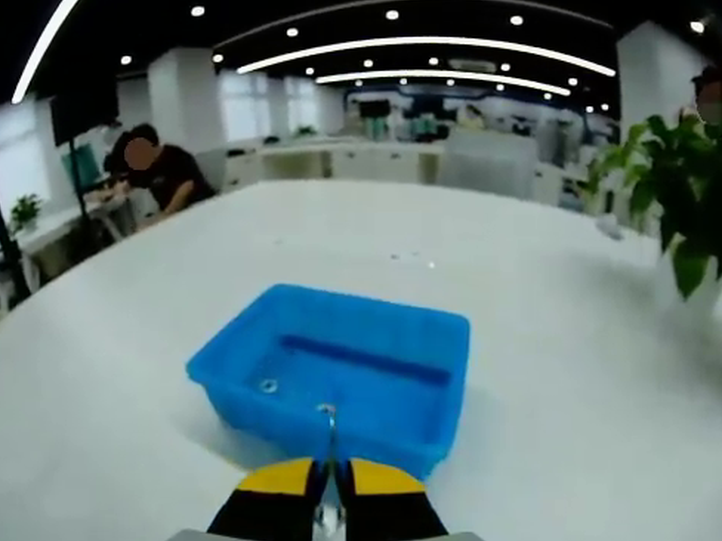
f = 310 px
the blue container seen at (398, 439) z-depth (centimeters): 13.8
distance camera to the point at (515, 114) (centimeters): 426.7
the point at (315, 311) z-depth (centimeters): 26.5
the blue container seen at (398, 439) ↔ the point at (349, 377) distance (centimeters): 10.8
